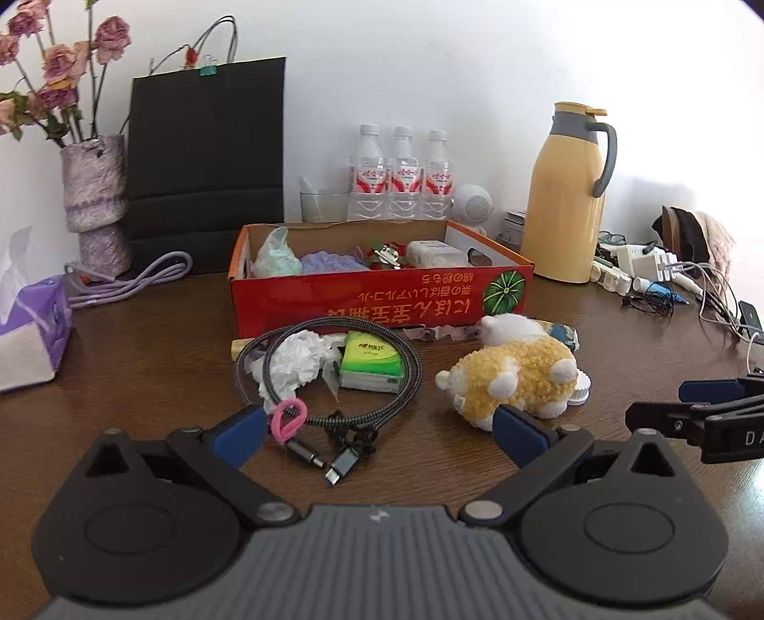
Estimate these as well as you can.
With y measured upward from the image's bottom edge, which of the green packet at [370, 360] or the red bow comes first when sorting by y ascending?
the green packet
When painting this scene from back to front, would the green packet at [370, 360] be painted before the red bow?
no
